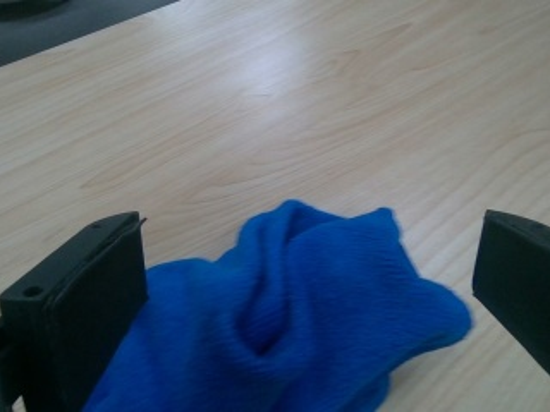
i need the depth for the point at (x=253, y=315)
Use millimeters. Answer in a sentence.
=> It's 148mm away.
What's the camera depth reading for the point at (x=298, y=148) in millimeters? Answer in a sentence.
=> I'd estimate 266mm.
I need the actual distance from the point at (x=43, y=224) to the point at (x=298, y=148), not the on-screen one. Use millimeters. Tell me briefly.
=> About 174mm.
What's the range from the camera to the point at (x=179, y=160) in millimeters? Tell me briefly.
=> 260mm, roughly.
